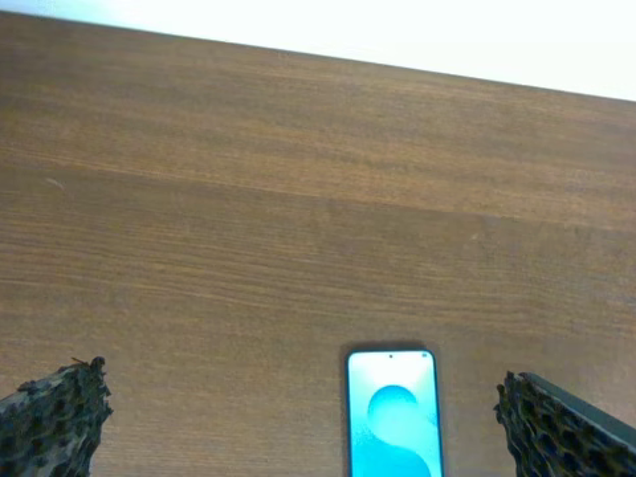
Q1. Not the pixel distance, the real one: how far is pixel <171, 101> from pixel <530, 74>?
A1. about 35.5 centimetres

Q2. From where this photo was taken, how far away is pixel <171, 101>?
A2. about 40.0 centimetres

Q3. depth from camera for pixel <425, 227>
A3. about 39.9 centimetres

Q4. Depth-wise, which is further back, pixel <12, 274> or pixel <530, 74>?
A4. pixel <530, 74>

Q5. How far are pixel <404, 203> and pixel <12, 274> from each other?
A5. about 34.2 centimetres

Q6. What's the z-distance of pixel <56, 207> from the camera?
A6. about 36.4 centimetres

